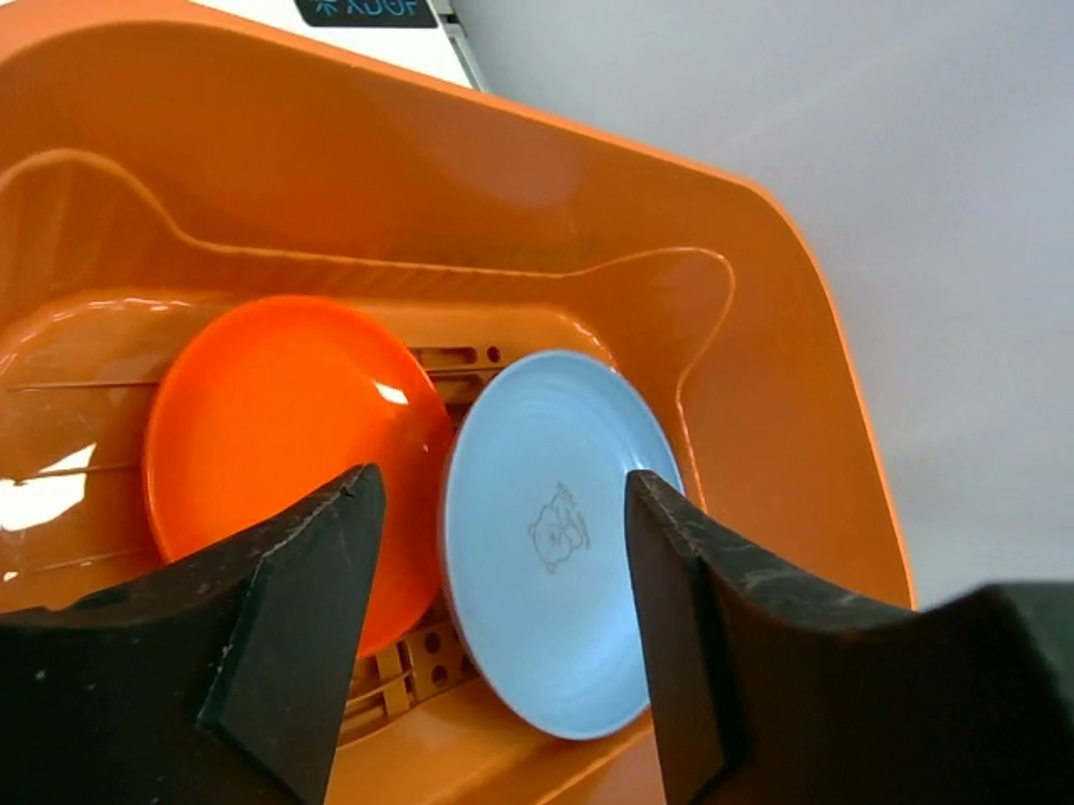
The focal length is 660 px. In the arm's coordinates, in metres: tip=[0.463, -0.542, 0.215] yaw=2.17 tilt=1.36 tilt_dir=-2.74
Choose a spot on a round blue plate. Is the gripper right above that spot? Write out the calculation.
Round blue plate: at (554, 436)
Where the gripper would land: (253, 561)
Error right in the picture: about 0.151 m
Error up in the picture: about 0.087 m
Picture right, in the arm's axes = (cos(yaw), sin(yaw)) = (cos(2.17), sin(2.17)) = (-0.564, 0.826)
Picture up, in the arm's axes = (-sin(yaw), cos(yaw)) = (-0.826, -0.564)
Move = error right * picture right + error up * picture up = 0.151 * (-0.564, 0.826) + 0.087 * (-0.826, -0.564) = (-0.157, 0.076) m
Goal = tip + move = (0.463, -0.542) + (-0.157, 0.076) = (0.306, -0.466) m
Distance to move = sqrt((-0.157)^2 + 0.076^2) = 0.174 m
Lined up (within 0.02 m)? 0.174 >= 0.02, so no
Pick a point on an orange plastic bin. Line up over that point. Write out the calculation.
Orange plastic bin: at (203, 160)
Where the gripper would land: (253, 561)
Error right in the picture: about -0.063 m
Error up in the picture: about 0.099 m
Picture right, in the arm's axes = (cos(yaw), sin(yaw)) = (cos(2.17), sin(2.17)) = (-0.564, 0.826)
Picture up, in the arm's axes = (-sin(yaw), cos(yaw)) = (-0.826, -0.564)
Move = error right * picture right + error up * picture up = -0.063 * (-0.564, 0.826) + 0.099 * (-0.826, -0.564) = (-0.046, -0.108) m
Goal = tip + move = (0.463, -0.542) + (-0.046, -0.108) = (0.417, -0.650) m
Distance to move = sqrt((-0.046)^2 + (-0.108)^2) = 0.117 m
Lined up before the move (within 0.02 m)? 0.117 >= 0.02, so no
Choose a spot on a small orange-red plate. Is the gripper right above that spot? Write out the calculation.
Small orange-red plate: at (292, 393)
Where the gripper would land: (253, 561)
Error right in the picture: about 0.004 m
Error up in the picture: about 0.069 m
Picture right, in the arm's axes = (cos(yaw), sin(yaw)) = (cos(2.17), sin(2.17)) = (-0.564, 0.826)
Picture up, in the arm's axes = (-sin(yaw), cos(yaw)) = (-0.826, -0.564)
Move = error right * picture right + error up * picture up = 0.004 * (-0.564, 0.826) + 0.069 * (-0.826, -0.564) = (-0.059, -0.036) m
Goal = tip + move = (0.463, -0.542) + (-0.059, -0.036) = (0.404, -0.578) m
Distance to move = sqrt((-0.059)^2 + (-0.036)^2) = 0.069 m
Lined up (within 0.02 m)? 0.069 >= 0.02, so no
